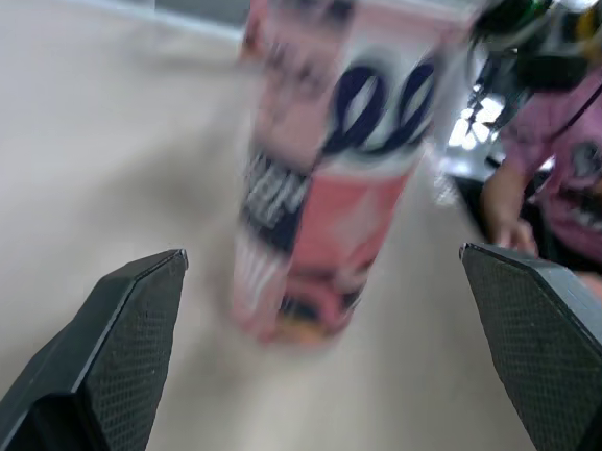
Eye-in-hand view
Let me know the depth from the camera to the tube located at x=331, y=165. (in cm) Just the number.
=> 13.1
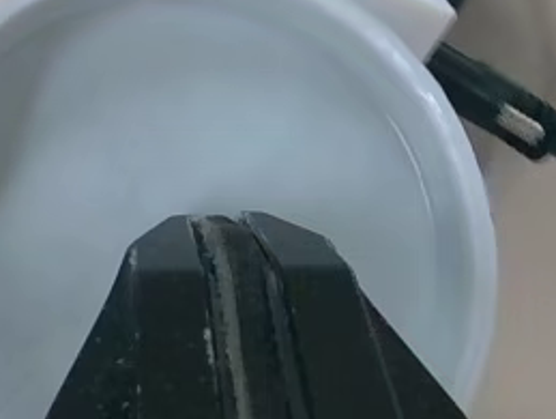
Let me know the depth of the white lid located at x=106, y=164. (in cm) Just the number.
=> 10.2
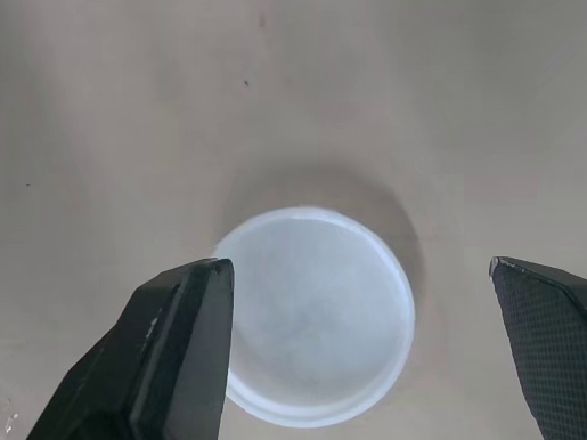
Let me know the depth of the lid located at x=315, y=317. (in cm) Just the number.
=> 12.6
